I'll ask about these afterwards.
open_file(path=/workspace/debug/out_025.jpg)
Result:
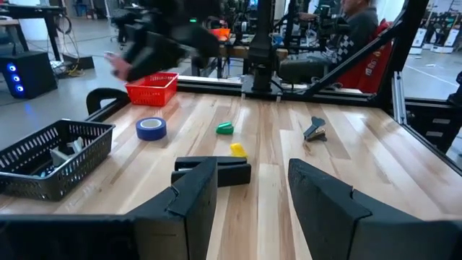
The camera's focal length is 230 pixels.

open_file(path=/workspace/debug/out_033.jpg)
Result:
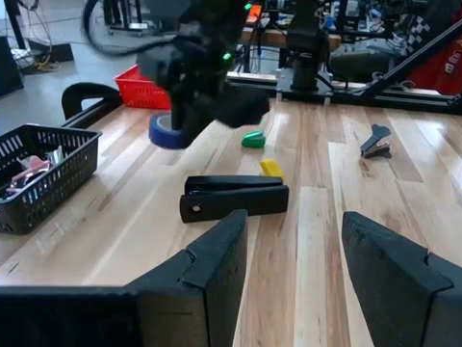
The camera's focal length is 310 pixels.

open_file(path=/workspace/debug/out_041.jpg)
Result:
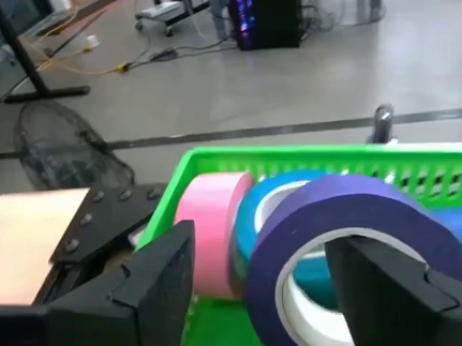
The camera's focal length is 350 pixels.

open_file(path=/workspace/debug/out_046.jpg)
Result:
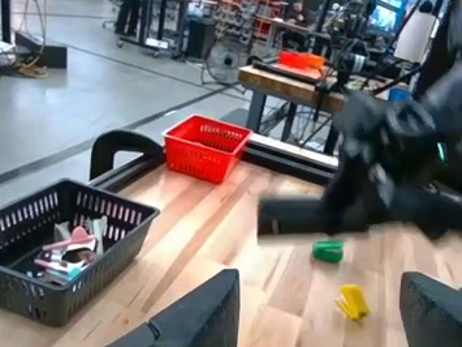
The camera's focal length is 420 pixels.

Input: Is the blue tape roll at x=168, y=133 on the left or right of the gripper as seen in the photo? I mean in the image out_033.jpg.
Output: left
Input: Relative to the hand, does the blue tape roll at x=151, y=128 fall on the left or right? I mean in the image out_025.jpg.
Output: left
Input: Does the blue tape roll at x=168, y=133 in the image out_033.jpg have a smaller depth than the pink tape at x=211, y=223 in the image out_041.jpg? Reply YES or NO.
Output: NO
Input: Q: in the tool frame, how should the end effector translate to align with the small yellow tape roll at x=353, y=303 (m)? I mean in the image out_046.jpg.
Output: right 0.062 / down 0.175
